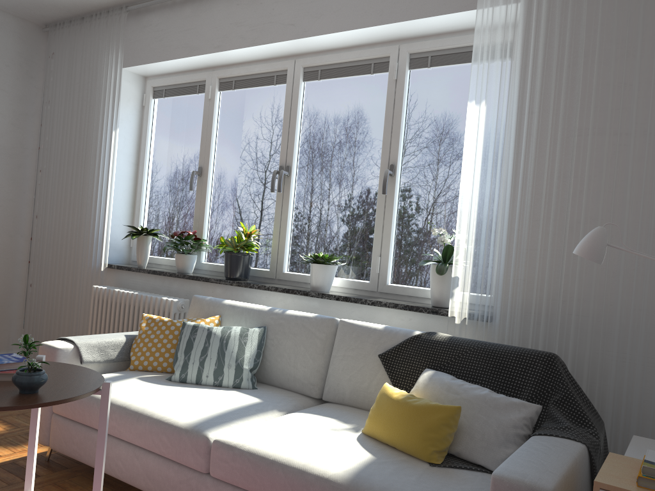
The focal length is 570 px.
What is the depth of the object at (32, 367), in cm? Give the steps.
Edge pixels: (28, 334), (26, 394)
Real size ≈ 17.8 cm
Apparent size = √((28 − 26)² + (394 − 334)²) = 60 px
Distance = focal length × real size / apparent size = 570 × 17.8 / 60 = 169.1 cm
